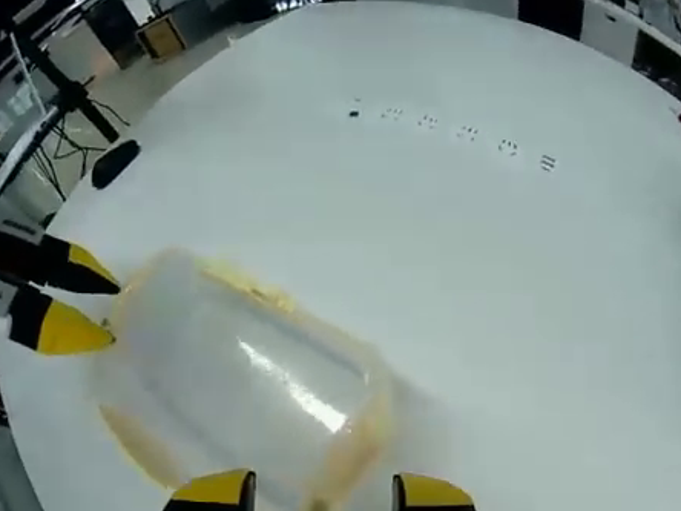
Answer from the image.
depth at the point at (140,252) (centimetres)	31
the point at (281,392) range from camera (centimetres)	20
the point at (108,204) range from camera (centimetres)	39
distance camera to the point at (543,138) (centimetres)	28
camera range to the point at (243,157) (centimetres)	35
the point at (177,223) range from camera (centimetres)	32
